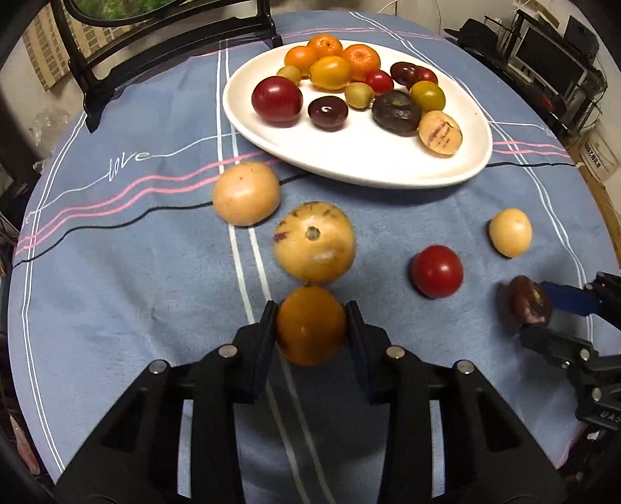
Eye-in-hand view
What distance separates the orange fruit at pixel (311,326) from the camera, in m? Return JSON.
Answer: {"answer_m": 0.099}
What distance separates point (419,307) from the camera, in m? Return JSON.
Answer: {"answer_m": 0.132}
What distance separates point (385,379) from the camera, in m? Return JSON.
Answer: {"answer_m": 0.067}
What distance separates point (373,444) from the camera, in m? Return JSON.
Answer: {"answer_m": 0.097}
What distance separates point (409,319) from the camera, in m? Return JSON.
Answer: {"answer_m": 0.129}
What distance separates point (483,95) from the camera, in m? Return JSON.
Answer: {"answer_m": 0.224}
